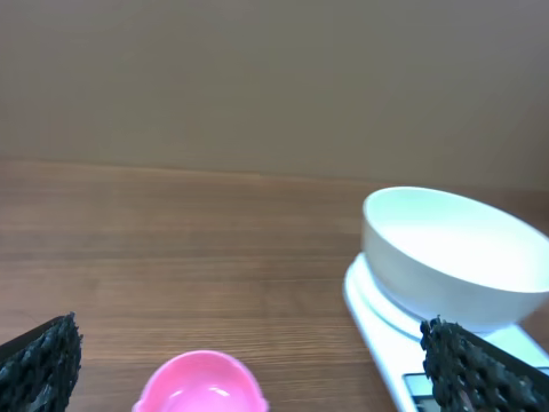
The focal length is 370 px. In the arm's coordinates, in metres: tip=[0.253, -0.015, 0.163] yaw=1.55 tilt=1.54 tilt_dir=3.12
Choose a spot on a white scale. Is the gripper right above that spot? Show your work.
White scale: at (388, 325)
Where the gripper would land: below the image
Error right in the image ≈ 0.130 m
Error up in the image ≈ 0.170 m
Image right, in the arm's axes = (cos(yaw), sin(yaw)) = (cos(1.55), sin(1.55)) = (0.021, 1.000)
Image up, in the arm's axes = (-sin(yaw), cos(yaw)) = (-1.000, 0.021)
Move = error right * image right + error up * image up = 0.130 * (0.021, 1.000) + 0.170 * (-1.000, 0.021) = (-0.167, 0.134) m
Target = tip + move = (0.253, -0.015) + (-0.167, 0.134) = (0.086, 0.119) m
Length of the move = sqrt((-0.167)^2 + 0.134^2) = 0.214 m
Lined up (within 0.02 m)? 0.214 >= 0.02, so no
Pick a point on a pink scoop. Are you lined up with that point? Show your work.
Pink scoop: at (203, 382)
Where the gripper would land: below the image
Error right in the image ≈ -0.022 m
Error up in the image ≈ 0.099 m
Image right, in the arm's axes = (cos(yaw), sin(yaw)) = (cos(1.55), sin(1.55)) = (0.021, 1.000)
Image up, in the arm's axes = (-sin(yaw), cos(yaw)) = (-1.000, 0.021)
Move = error right * image right + error up * image up = -0.022 * (0.021, 1.000) + 0.099 * (-1.000, 0.021) = (-0.099, -0.020) m
Target = tip + move = (0.253, -0.015) + (-0.099, -0.020) = (0.154, -0.035) m
Length of the move = sqrt((-0.099)^2 + (-0.020)^2) = 0.101 m
Lined up (within 0.02 m)? 0.101 >= 0.02, so no
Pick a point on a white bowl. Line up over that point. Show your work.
White bowl: at (467, 267)
Where the gripper would land: below the image
Error right in the image ≈ 0.231 m
Error up in the image ≈ 0.242 m
Image right, in the arm's axes = (cos(yaw), sin(yaw)) = (cos(1.55), sin(1.55)) = (0.021, 1.000)
Image up, in the arm's axes = (-sin(yaw), cos(yaw)) = (-1.000, 0.021)
Move = error right * image right + error up * image up = 0.231 * (0.021, 1.000) + 0.242 * (-1.000, 0.021) = (-0.237, 0.236) m
Target = tip + move = (0.253, -0.015) + (-0.237, 0.236) = (0.016, 0.221) m
Length of the move = sqrt((-0.237)^2 + 0.236^2) = 0.334 m
Lined up before the move (within 0.02 m)? 0.334 >= 0.02, so no
